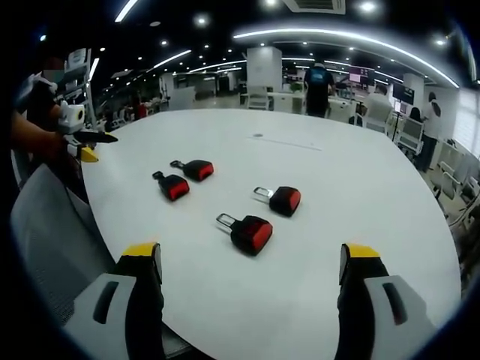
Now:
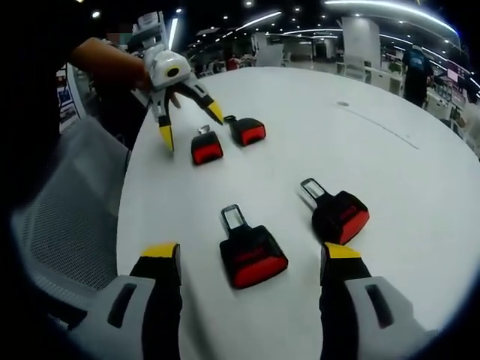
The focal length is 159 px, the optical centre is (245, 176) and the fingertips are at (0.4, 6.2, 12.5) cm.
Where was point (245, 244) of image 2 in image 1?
[245, 226]
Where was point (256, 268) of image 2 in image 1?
[259, 234]
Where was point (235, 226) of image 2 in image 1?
[232, 222]
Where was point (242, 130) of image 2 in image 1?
[198, 169]
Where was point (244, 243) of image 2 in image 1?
[244, 226]
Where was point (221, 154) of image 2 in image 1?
[188, 189]
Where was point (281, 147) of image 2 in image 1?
[227, 177]
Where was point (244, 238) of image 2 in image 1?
[243, 224]
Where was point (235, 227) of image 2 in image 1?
[231, 225]
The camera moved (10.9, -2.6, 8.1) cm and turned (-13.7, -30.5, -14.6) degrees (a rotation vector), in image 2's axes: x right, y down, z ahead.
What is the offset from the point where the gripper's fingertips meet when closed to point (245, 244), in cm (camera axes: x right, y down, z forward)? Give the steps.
In image 1: (245, 226)
Lens distortion: small
Corrected for the turn = (245, 226) rotated by (13.7, 30.5, 14.6) degrees = (326, 200)
Disparity in x = 326 - 245 = 81 px
Pixels from centre = 326 - 245 = 81 px
Depth = (focal length × move right - pixels from centre × move ahead) / disparity = (159 × 10.9 - 81 × 8.1) / 81 = (1733.1 - 656.1) / 81 = 1077 / 81 = 13.3 cm
Right of the camera ≈ 0.1 cm
Down from the camera ≈ 6.0 cm
From the fingertips = (right, down, depth) - fingertips = (0.1, 6.0, 13.3) - (0.4, 6.2, 12.5) = (-0.3, -0.2, 0.8) cm
Would closing now pinch that exact spot? maybe
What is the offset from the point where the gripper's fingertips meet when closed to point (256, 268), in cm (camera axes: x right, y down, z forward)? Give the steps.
In image 1: (259, 234)
Lens distortion: large, but it mostly cancels out here
Corrected for the turn = (259, 234) rotated by (13.7, 30.5, 14.6) degrees = (340, 213)
Disparity in x = 340 - 256 = 84 px
Pixels from centre = 340 - 245 = 95 px
Depth = (focal length × move right - pixels from centre × move ahead) / disparity = (159 × 10.9 - 95 × 8.1) / 84 = (1733.1 - 769.5) / 84 = 963.6 / 84 = 11.5 cm
Right of the camera ≈ 0.9 cm
Down from the camera ≈ 7.6 cm
From the fingertips = (right, down, depth) - fingertips = (0.9, 7.6, 11.5) - (0.4, 6.2, 12.5) = (0.5, 1.4, -1.0) cm
Would closing now pinch that exact spot? maybe
